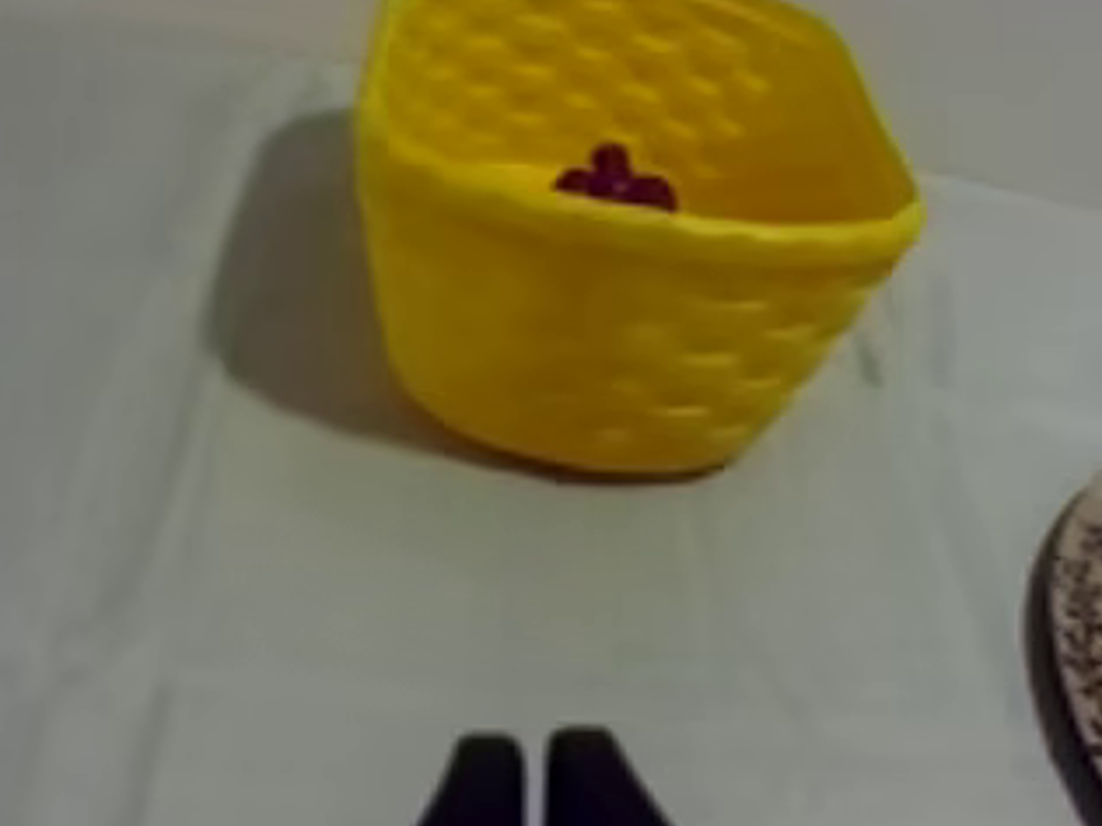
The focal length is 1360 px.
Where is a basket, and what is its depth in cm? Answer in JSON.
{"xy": [610, 334], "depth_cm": 41.9}
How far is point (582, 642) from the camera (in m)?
0.418
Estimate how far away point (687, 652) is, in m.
0.422
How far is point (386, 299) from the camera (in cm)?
45.2
